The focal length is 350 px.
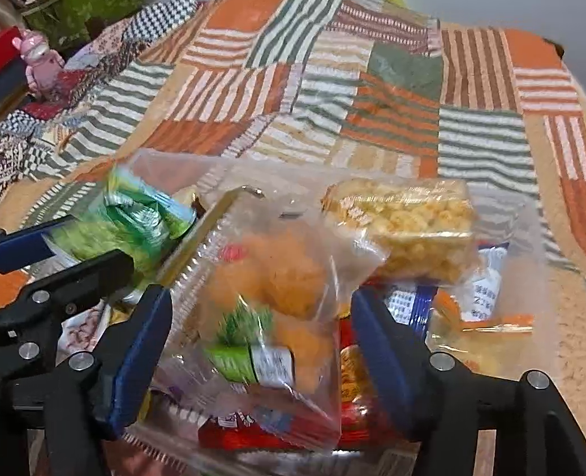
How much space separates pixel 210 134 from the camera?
41.4 cm

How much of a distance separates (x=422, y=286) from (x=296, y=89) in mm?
352

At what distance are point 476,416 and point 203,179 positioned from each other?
0.626ft

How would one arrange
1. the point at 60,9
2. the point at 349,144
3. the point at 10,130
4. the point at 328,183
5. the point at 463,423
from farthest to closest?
the point at 60,9 → the point at 10,130 → the point at 349,144 → the point at 328,183 → the point at 463,423

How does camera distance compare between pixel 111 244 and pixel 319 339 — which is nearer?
pixel 319 339

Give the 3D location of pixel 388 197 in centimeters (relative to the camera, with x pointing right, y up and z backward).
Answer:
(4.5, 1.8, -15.9)

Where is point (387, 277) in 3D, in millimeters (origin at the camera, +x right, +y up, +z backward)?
(44, -18, -158)

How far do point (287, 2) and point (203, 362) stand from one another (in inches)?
24.89

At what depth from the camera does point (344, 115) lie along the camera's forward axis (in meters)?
0.40

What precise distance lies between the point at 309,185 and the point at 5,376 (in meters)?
0.17

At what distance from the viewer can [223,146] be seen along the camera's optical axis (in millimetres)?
344

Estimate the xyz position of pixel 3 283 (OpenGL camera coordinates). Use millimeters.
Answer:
(-293, -55, -265)

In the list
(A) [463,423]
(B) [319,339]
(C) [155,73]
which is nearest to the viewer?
(A) [463,423]

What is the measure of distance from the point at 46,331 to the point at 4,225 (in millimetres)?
355

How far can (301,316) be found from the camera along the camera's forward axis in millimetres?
130

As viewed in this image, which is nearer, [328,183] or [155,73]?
[328,183]

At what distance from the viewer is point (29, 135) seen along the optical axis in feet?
1.91

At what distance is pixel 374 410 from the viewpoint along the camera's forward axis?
0.11 m

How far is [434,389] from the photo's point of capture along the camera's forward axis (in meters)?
0.07

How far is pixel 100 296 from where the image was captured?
12.8 cm

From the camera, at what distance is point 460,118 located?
401 mm

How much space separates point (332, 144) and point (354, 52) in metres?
0.17

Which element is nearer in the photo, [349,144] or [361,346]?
[361,346]
